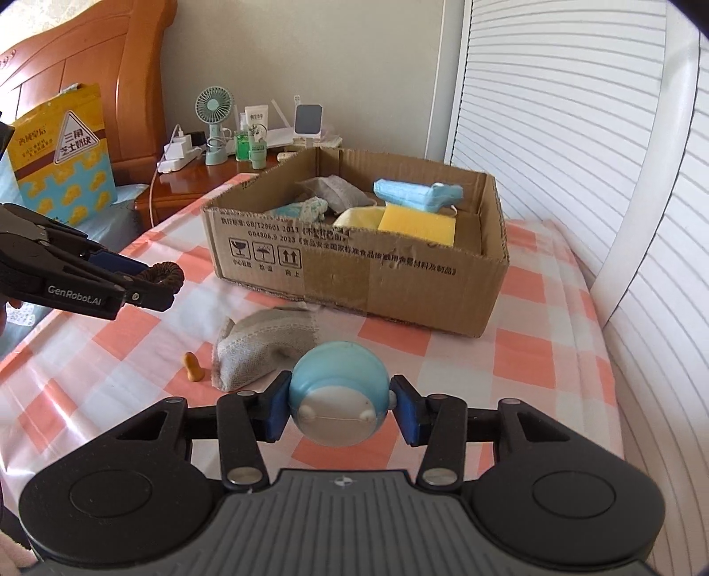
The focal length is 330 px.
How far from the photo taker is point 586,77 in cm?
30.6

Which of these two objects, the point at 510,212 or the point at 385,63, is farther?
the point at 385,63

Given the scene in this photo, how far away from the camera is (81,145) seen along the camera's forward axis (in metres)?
0.496

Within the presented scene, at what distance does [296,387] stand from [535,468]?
0.085m

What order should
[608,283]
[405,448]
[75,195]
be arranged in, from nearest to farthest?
1. [405,448]
2. [608,283]
3. [75,195]

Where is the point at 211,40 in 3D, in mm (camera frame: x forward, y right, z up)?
(686, -396, 777)

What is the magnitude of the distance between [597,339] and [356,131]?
0.904 metres

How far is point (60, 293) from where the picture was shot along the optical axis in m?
0.118

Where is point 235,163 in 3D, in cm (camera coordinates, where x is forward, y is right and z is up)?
(75.4, -27.9, 35.5)

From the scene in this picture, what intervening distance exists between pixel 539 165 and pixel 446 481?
0.612 metres

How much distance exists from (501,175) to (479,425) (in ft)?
2.303

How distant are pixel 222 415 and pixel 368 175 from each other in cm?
42.4

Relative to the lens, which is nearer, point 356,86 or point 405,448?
point 405,448

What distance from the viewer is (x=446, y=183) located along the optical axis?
1.364 feet

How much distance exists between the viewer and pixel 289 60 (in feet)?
2.500

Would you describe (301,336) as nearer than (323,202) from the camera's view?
Yes

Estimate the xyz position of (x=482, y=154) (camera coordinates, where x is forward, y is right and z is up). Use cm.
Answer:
(71.0, 34.1, 36.9)

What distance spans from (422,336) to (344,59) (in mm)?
896

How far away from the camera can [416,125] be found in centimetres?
90.9

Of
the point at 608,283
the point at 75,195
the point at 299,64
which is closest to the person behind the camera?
the point at 608,283

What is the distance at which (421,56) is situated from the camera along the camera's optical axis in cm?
75.9

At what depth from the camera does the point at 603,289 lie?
0.313m

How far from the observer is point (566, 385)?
0.720ft
